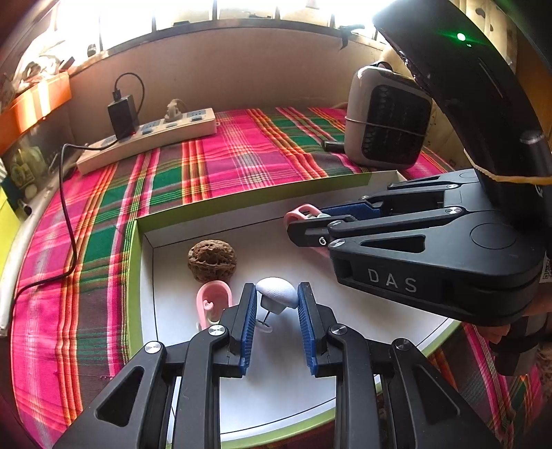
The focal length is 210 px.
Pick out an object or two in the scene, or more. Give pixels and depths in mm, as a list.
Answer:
- walnut (212, 261): 122 mm
- green-rimmed white box (242, 204): 154 mm
- pink toy tub (212, 304): 112 mm

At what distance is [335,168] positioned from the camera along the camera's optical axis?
24.2 cm

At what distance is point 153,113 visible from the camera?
0.368 m

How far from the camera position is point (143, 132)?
0.252 m

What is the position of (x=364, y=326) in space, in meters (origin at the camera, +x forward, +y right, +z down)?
(0.122, 0.058, 0.060)

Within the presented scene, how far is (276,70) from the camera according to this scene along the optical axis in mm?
381

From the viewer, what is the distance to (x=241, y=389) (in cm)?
9.5

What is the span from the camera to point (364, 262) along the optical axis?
0.241 feet

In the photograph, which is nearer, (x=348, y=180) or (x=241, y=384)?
(x=241, y=384)

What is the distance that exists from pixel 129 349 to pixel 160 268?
0.252 feet

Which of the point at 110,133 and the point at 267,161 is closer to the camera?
the point at 267,161

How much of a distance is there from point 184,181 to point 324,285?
0.176 metres

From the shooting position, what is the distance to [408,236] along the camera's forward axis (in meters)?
0.070

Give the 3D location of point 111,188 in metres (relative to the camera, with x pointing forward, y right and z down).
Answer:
(0.207, -0.208, -0.059)

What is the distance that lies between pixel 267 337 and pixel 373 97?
24.5 centimetres

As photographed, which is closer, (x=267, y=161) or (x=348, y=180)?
(x=348, y=180)

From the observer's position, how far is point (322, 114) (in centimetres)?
39.1

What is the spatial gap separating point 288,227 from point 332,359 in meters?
0.100
